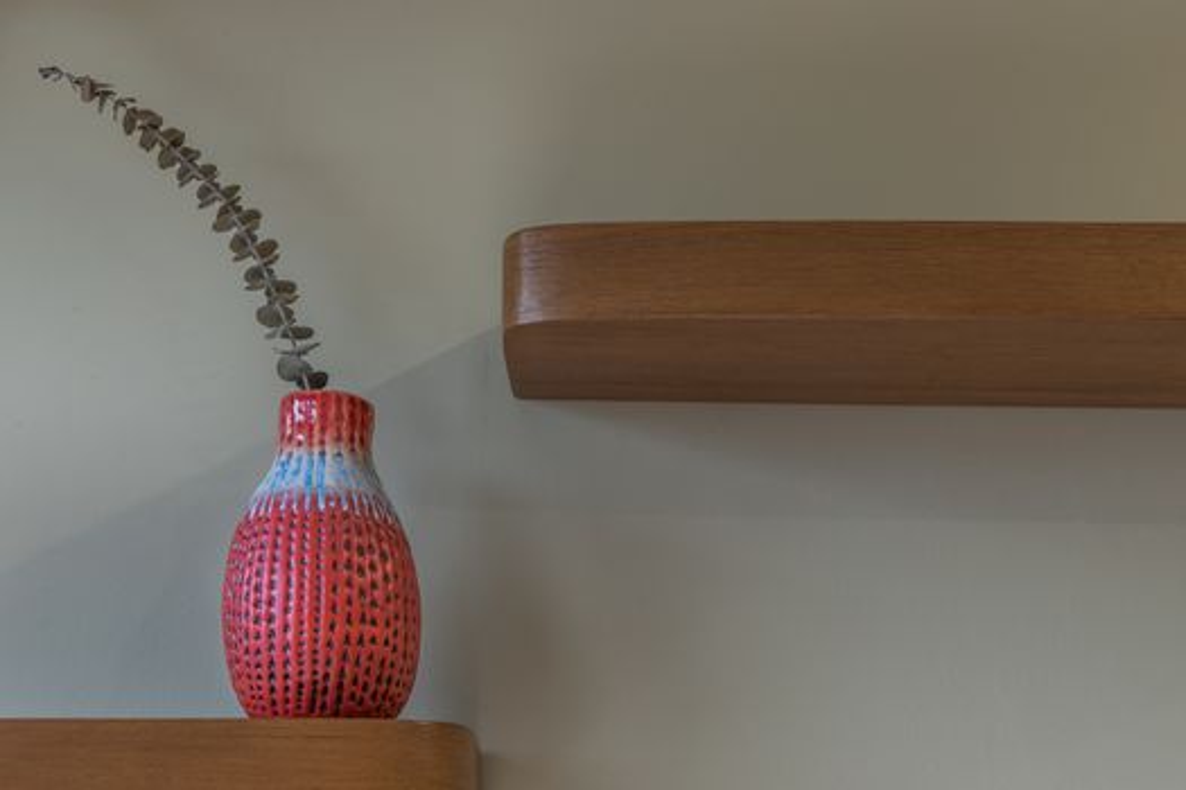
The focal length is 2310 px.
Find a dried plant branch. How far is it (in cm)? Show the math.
Position in the image: (222, 220)
Opposite edges: (55, 66), (328, 382)
Span in pixels = sqrt((328 - 55)^2 + (382 - 66)^2) = 418 px
True span: about 29.2 cm
Distance = focal length * true span / span in pixels = 2310 * 29.2 / 418 = 161.4 cm
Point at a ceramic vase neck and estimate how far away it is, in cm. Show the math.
Position in the image: (326, 420)
Opposite edges: (281, 418), (373, 425)
Span in pixels = sqrt((373 - 281)^2 + (425 - 418)^2) = 92 px
True span: about 6.2 cm
Distance = focal length * true span / span in pixels = 2310 * 6.2 / 92 = 155.7 cm
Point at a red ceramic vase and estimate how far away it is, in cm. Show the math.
Position in the image: (321, 574)
Opposite edges: (319, 714), (321, 391)
Span in pixels = sqrt((321 - 319)^2 + (714 - 391)^2) = 323 px
True span: about 20.9 cm
Distance = focal length * true span / span in pixels = 2310 * 20.9 / 323 = 149.5 cm
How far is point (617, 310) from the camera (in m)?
1.479
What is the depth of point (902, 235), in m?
1.490
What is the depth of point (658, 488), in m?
1.697
